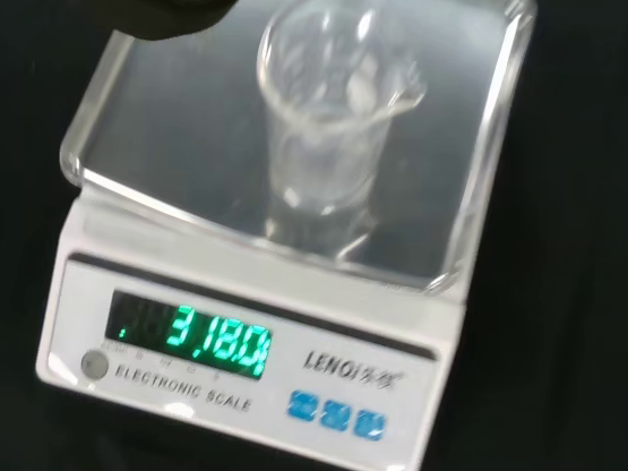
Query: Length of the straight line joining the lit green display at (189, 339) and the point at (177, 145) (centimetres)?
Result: 9.2
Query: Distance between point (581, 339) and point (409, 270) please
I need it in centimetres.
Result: 11.7
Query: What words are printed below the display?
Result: The words "ELECTRONIC SCALE" are printed below the display.
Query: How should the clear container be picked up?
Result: Grip its sides gently but firmly and lift it straight up, keeping it upright.
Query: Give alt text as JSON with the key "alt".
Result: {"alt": "A clear glass-like beaker on the metal tray of a white electronic scale with a lit green display, against a black background"}
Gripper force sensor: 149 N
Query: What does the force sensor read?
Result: The gripper force sensor reads 149 N.
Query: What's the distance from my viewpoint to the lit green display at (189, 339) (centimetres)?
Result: 32.5
